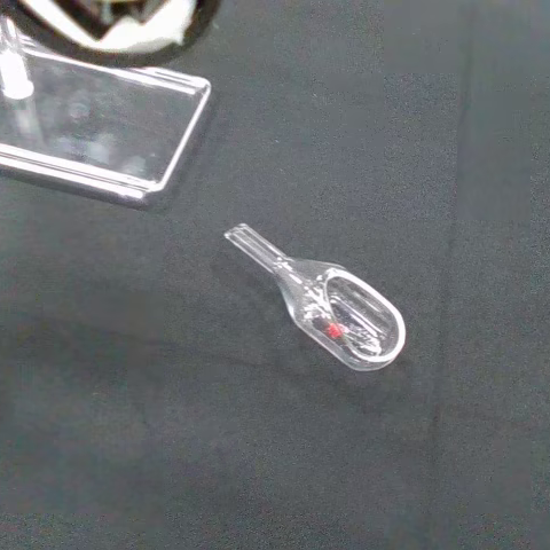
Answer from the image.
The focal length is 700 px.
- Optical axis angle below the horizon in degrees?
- About 52 degrees
